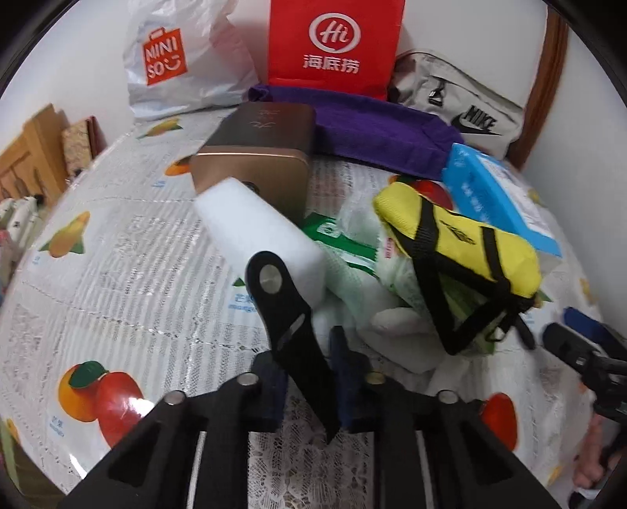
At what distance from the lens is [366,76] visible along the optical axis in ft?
1.045

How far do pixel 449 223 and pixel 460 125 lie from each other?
0.414 meters

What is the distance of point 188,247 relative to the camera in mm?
160

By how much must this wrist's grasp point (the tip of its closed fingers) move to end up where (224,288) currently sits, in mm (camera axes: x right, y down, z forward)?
(-53, -24, 14)

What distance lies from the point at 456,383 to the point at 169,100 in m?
0.525

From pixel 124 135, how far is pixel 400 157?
0.458m

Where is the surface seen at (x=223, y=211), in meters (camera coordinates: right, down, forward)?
(-0.044, -0.031, 0.114)

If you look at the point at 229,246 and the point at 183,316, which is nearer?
the point at 229,246

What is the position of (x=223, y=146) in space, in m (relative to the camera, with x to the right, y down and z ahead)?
(-0.056, -0.081, 0.133)

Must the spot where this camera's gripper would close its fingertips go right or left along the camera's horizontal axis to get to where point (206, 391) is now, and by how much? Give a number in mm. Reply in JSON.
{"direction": "left", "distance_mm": 55}

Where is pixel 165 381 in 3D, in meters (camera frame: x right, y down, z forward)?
(-0.081, 0.062, 0.107)

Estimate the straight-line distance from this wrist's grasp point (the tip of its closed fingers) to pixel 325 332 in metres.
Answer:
0.011

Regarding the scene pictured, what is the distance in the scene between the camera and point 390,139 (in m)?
0.223

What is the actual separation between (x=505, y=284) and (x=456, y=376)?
0.069 meters

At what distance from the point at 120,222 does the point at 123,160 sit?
152mm

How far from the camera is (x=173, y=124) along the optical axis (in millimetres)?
293

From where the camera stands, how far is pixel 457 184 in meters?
0.223

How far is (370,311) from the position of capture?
125mm

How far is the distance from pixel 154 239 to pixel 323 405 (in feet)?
0.549

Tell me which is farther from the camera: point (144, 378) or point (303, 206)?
point (303, 206)

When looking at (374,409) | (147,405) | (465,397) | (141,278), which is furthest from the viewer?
(141,278)

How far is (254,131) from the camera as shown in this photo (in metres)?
0.146

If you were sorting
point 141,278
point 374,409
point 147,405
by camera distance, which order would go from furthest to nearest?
1. point 141,278
2. point 147,405
3. point 374,409

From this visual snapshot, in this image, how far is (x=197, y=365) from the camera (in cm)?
11.6

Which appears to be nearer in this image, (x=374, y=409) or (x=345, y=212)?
(x=374, y=409)

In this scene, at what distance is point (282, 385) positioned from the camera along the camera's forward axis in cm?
8.2

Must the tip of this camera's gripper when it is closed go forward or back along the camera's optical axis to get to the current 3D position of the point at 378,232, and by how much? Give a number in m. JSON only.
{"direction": "forward", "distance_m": 0.021}
